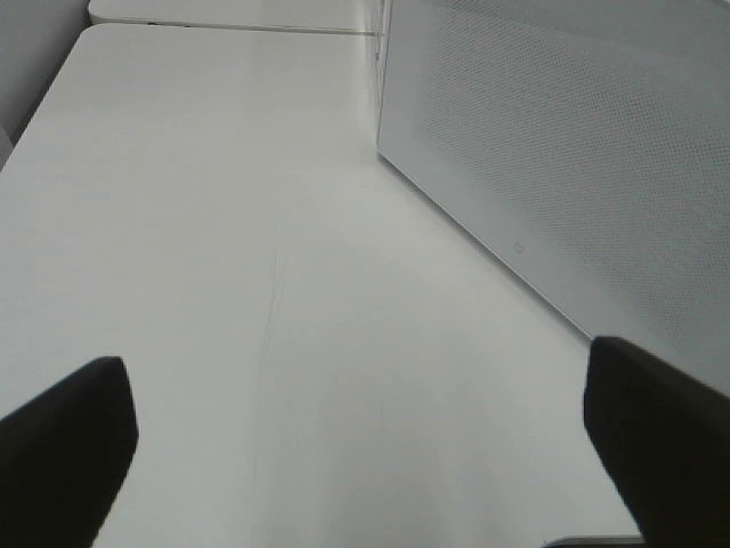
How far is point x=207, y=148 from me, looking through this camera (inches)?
21.3 inches
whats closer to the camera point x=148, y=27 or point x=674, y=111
point x=674, y=111
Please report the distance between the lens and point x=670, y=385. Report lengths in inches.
3.8 inches
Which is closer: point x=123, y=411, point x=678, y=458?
point x=678, y=458
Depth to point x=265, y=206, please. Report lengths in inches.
19.6 inches
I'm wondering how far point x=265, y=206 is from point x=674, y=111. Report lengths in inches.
12.7 inches
